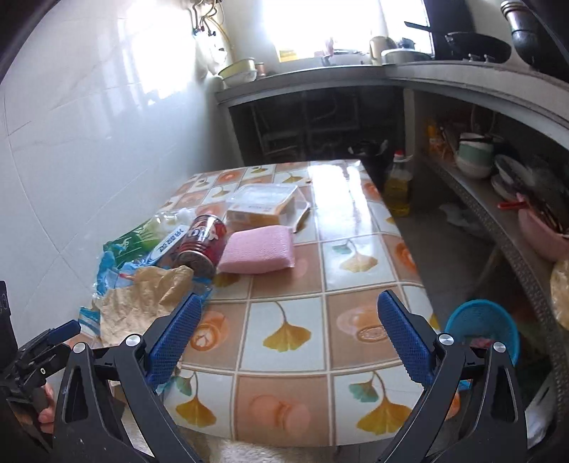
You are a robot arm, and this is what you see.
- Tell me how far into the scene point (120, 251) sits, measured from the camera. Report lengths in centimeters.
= 33.0
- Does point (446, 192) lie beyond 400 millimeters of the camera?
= Yes
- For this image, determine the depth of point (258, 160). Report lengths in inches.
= 59.6
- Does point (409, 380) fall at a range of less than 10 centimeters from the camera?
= No
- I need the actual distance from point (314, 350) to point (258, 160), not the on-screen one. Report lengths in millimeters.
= 1491
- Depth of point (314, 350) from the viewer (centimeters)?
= 20.2
